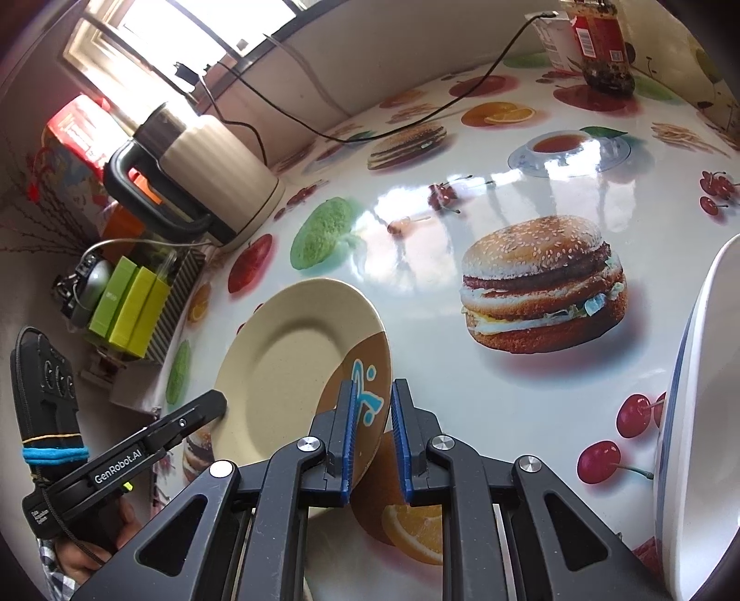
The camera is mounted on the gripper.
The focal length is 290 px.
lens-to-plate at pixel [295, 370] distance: 17 cm
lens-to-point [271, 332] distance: 19 cm
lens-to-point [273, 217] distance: 35 cm
